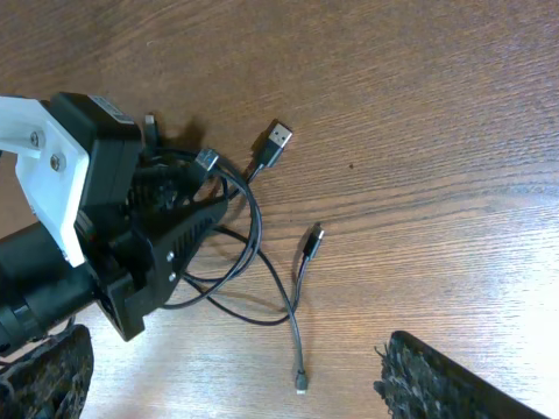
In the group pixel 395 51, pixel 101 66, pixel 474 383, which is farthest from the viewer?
pixel 101 66

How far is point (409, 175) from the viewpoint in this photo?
0.252 meters

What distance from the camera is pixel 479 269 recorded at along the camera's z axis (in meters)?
0.261

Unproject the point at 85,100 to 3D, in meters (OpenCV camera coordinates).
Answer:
(-0.087, -0.049, 0.162)

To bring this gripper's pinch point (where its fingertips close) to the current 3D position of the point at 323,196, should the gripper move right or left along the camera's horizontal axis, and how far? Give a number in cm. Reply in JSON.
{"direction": "right", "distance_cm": 4.0}

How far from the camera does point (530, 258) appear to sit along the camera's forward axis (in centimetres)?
25.0

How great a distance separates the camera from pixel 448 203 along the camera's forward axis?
0.826 feet

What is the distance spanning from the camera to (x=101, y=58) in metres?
0.282

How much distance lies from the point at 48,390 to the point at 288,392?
0.310m

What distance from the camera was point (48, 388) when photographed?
7.0 centimetres

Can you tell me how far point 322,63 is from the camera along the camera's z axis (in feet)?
0.797

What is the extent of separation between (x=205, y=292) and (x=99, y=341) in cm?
17.4

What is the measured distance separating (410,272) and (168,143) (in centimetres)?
20.4

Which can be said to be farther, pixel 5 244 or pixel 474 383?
pixel 5 244

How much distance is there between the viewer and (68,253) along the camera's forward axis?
0.175 m

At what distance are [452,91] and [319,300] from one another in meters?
0.173

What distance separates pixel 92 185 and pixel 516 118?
23.0 centimetres

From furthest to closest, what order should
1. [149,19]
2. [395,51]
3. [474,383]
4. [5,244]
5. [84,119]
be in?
1. [149,19]
2. [395,51]
3. [5,244]
4. [84,119]
5. [474,383]

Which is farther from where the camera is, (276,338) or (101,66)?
(276,338)

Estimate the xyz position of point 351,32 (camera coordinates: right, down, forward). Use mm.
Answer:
(43, -107, 233)

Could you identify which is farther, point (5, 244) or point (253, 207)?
point (253, 207)

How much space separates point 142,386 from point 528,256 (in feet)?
1.243

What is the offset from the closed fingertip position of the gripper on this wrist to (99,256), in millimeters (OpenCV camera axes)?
(-83, -10, 91)

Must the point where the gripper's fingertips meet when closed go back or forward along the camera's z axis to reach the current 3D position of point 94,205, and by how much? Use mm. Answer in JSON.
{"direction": "forward", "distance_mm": 74}

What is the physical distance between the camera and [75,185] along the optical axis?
150mm

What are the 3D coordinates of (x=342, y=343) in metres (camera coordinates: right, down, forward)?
(0.050, 0.108, 0.311)

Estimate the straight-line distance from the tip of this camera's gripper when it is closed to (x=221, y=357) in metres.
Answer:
0.283
